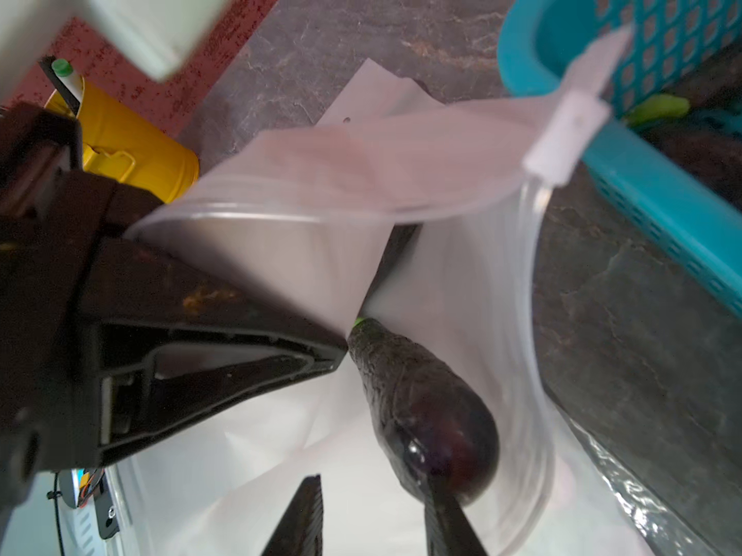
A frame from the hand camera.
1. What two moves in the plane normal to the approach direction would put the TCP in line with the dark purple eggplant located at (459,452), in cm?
Right: 2.2 cm, up: 1.4 cm
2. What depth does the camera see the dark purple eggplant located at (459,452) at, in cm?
9.1 cm
